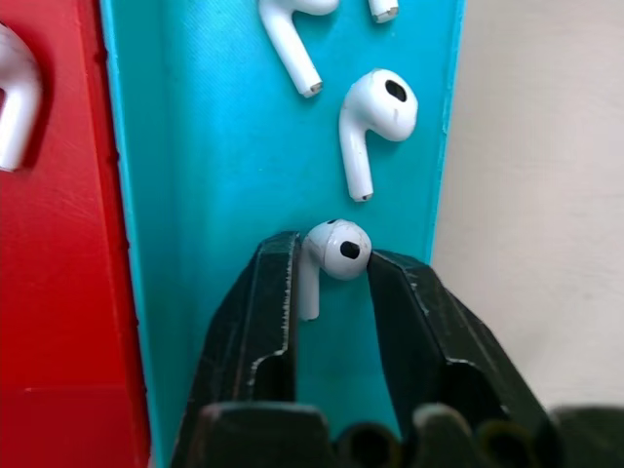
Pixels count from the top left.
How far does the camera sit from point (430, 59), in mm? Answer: 93 mm
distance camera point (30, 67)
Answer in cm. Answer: 8.0 cm
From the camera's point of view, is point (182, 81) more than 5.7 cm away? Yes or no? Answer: yes
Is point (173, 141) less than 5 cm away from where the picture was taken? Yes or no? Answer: no
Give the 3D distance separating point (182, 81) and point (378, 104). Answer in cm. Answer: 4.5 cm
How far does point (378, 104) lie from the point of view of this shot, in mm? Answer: 85 mm
